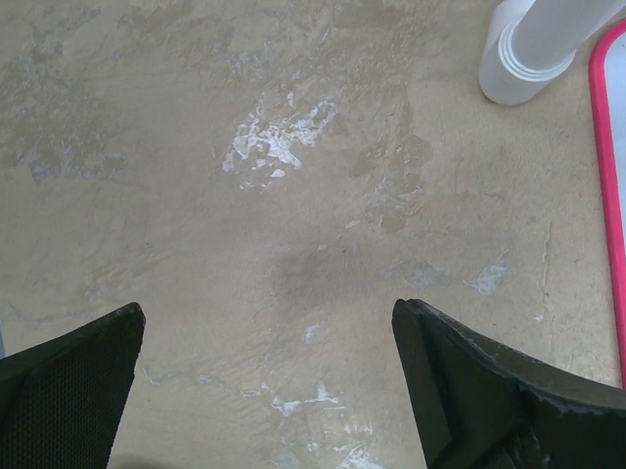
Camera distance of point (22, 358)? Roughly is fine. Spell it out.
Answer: nine centimetres
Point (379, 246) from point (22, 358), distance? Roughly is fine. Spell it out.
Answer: nineteen centimetres
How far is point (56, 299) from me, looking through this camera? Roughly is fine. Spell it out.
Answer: twenty-eight centimetres
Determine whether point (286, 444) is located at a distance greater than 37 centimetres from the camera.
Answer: no
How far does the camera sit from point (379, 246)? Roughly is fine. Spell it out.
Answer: twenty-five centimetres
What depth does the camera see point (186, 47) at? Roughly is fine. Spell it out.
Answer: twenty-seven centimetres
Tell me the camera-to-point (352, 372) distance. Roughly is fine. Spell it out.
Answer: twenty-five centimetres
